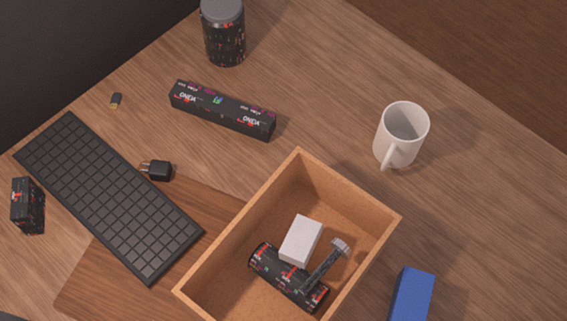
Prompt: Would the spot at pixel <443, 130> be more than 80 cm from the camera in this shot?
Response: Yes

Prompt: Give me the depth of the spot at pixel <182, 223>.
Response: Approx. 96.2 cm

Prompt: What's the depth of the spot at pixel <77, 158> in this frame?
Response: Approx. 101.3 cm

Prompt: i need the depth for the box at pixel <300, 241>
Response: Approx. 88.2 cm

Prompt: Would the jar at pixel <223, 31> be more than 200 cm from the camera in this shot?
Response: No

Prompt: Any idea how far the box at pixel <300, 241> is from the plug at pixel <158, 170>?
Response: Approx. 28.8 cm

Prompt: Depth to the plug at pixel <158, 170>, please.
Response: Approx. 99.0 cm

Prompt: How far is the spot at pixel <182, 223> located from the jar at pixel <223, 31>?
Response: Approx. 35.1 cm

